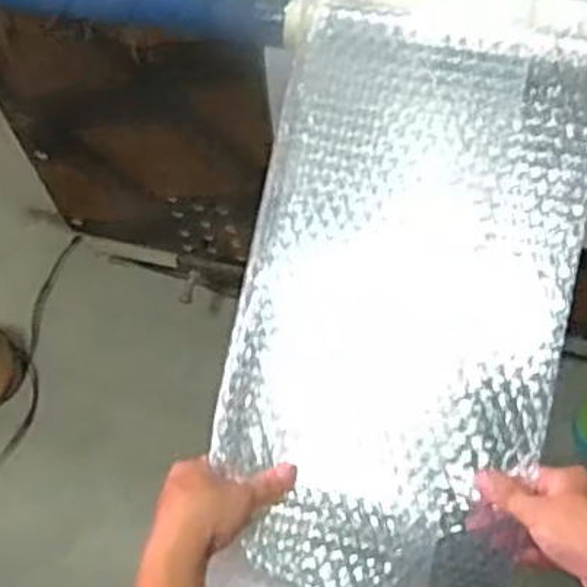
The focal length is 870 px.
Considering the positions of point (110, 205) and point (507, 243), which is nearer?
point (507, 243)

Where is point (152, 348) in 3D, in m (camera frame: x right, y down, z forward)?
(-0.235, 0.092, 1.462)

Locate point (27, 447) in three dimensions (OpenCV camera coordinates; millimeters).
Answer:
(-436, 252, 1434)

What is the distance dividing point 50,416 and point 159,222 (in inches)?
15.83

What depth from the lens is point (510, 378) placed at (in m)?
0.60

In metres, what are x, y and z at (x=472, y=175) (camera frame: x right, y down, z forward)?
(0.126, -0.083, 0.614)

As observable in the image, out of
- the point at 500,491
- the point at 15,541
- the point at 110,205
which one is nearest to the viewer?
the point at 500,491

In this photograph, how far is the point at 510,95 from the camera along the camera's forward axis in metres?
0.62

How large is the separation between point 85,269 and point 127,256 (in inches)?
2.87

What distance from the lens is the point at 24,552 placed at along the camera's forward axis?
1388mm

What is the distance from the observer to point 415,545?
599mm

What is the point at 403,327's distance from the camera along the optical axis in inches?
24.63

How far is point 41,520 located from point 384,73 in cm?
104.4

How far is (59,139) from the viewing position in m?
1.16

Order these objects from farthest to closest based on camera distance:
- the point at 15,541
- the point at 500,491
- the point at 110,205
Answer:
the point at 15,541 → the point at 110,205 → the point at 500,491

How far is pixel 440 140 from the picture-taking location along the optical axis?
621 millimetres

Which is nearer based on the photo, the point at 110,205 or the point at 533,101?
the point at 533,101

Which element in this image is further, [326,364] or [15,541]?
[15,541]

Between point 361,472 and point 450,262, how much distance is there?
16.3 cm

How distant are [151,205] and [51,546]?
0.58 meters

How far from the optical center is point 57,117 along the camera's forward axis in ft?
3.72

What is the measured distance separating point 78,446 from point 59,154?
0.51 m

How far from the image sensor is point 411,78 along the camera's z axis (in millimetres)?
632
